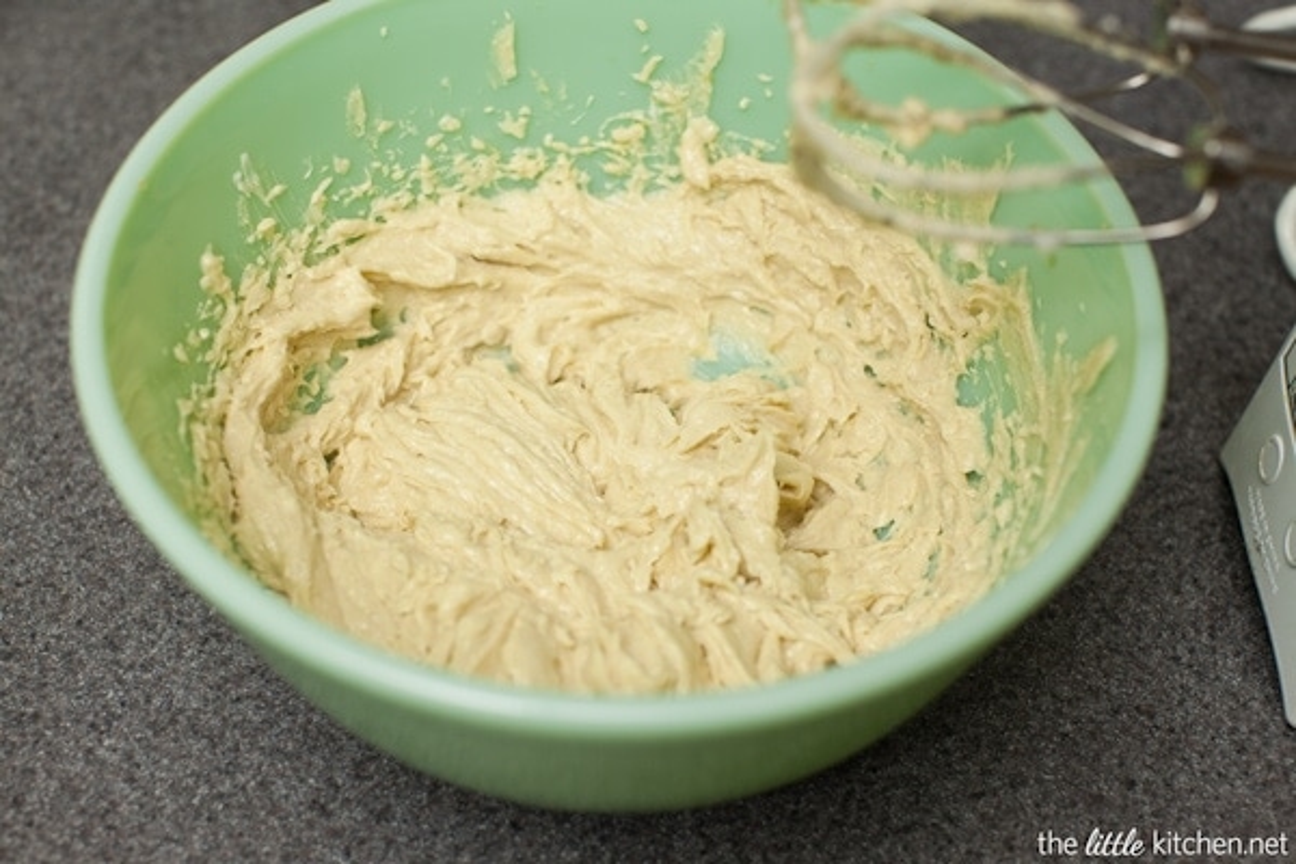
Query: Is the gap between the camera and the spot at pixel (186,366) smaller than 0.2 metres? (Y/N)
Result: N
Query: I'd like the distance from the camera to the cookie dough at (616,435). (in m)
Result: The depth is 0.471 metres.
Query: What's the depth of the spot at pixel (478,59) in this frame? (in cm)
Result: The spot at pixel (478,59) sits about 46.8 centimetres away.
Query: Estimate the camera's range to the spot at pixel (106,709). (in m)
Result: 0.447 metres, roughly.
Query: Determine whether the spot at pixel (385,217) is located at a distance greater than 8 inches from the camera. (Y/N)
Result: Y
